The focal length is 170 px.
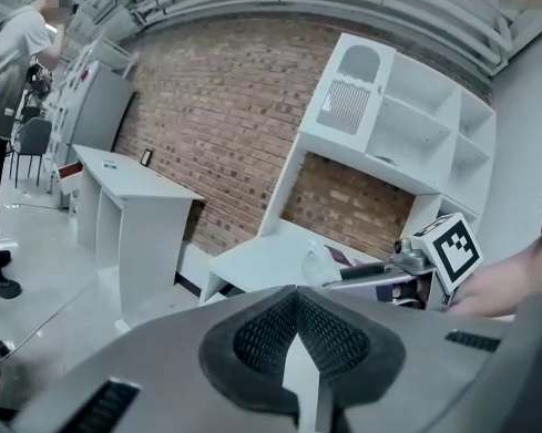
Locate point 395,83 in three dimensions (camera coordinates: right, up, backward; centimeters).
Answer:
(73.2, 81.4, -66.9)

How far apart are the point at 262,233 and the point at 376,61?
1016 mm

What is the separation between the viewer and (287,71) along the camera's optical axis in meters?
0.953

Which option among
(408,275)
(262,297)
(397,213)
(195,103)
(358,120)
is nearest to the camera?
(262,297)

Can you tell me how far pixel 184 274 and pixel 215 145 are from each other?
991mm

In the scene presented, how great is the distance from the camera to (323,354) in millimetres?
78

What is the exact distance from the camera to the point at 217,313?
0.079 metres

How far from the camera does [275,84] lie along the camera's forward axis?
0.986 m

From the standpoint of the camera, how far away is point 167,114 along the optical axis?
1.279 meters

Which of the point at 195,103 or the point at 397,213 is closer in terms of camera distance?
the point at 397,213

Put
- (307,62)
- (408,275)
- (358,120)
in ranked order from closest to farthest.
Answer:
(408,275) → (358,120) → (307,62)

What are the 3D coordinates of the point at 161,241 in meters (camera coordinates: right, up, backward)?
(-0.674, -0.161, -0.960)

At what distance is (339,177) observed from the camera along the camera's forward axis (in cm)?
91.6

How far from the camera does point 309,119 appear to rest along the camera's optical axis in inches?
25.21

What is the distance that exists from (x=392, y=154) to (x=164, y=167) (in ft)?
5.549

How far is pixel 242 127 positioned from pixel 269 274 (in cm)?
99.8

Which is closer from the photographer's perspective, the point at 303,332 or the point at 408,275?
the point at 303,332

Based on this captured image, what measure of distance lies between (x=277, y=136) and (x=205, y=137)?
566mm

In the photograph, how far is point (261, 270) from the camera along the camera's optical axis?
0.501m

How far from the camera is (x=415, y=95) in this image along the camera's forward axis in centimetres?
65.2

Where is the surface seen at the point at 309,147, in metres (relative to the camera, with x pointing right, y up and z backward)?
(0.203, 0.372, -0.839)

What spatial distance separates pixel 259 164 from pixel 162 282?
1067 mm

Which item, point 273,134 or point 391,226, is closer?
point 391,226
